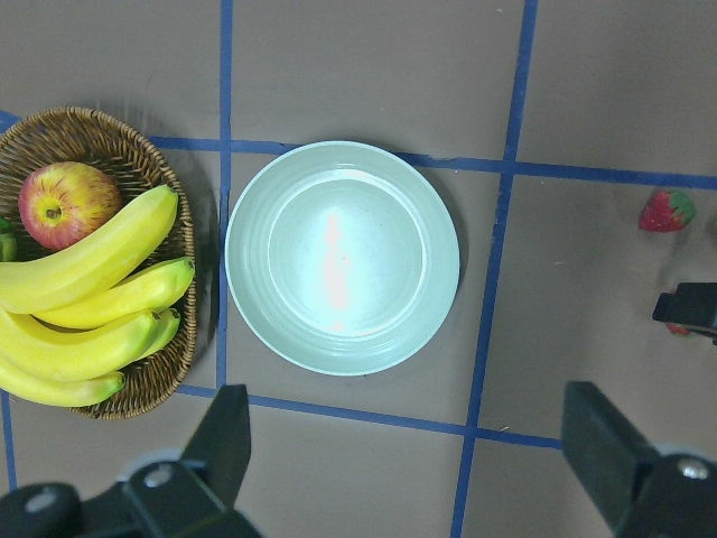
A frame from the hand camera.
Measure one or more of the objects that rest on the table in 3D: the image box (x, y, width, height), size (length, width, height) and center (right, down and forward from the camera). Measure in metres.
light green plate: [225, 141, 234, 234], [0.190, 0.189, 0.024], [-0.014, -0.007, 0.444] m

